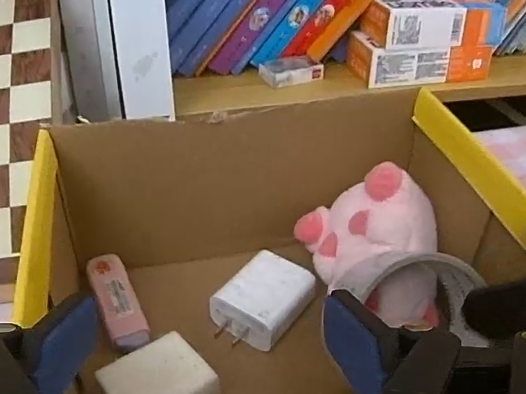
Give an estimate of the distance between the white block at (159, 388) and the pink plush pig at (380, 216).
(A) 241 mm (B) 151 mm
Answer:
B
For this image, determine the depth of the white block at (159, 388).
(A) 360 mm (B) 253 mm
Answer:
B
Can I get the width of the white wall charger at (259, 304)?
(A) 223 mm (B) 56 mm (C) 112 mm
Answer:
B
